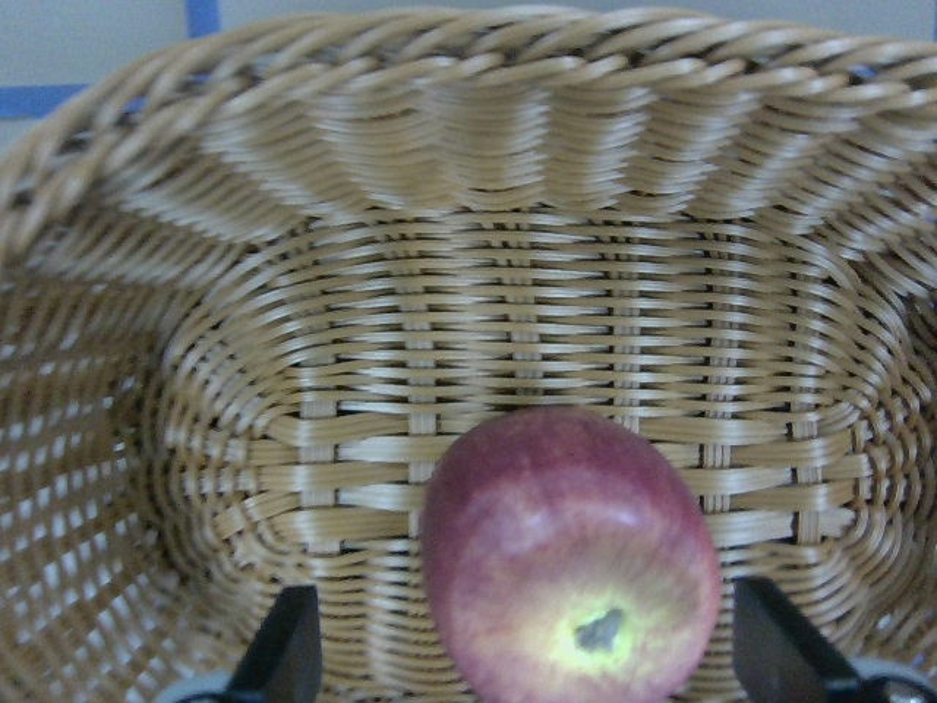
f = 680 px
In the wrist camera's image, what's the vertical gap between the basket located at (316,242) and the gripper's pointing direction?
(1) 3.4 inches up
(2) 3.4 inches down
(1)
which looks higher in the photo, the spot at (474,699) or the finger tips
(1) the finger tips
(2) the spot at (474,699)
(1)
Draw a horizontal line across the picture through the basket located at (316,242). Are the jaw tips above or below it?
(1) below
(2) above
(1)
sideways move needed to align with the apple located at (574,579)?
0.5 inches to the right
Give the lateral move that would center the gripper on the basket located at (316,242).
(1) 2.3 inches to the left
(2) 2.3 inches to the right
(1)
